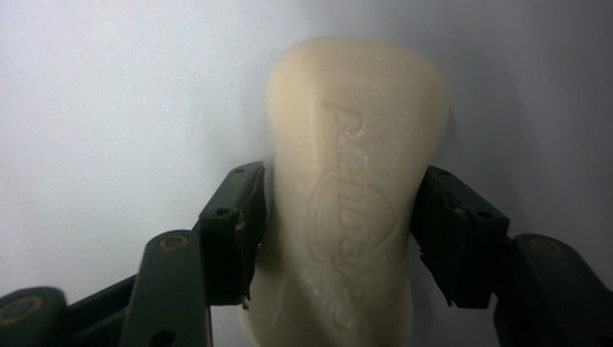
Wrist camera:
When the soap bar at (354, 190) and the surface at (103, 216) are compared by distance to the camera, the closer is the soap bar at (354, 190).
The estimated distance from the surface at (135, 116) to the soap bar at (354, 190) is 3.3 inches.
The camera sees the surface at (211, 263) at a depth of 2.6 inches.
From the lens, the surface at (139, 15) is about 4.2 inches away.
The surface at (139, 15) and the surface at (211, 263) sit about 3.6 inches from each other.
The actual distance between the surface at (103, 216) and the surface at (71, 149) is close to 1.0 inches.
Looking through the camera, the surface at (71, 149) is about 4.3 inches away.
